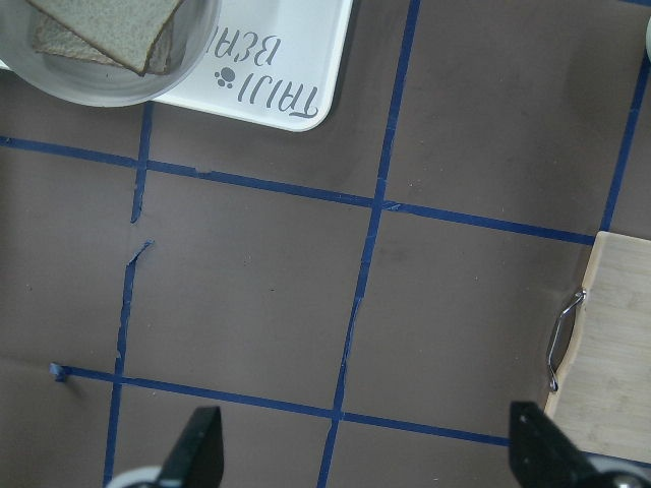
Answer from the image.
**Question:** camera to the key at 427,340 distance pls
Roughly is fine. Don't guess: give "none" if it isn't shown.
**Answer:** none

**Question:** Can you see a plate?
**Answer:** Yes.

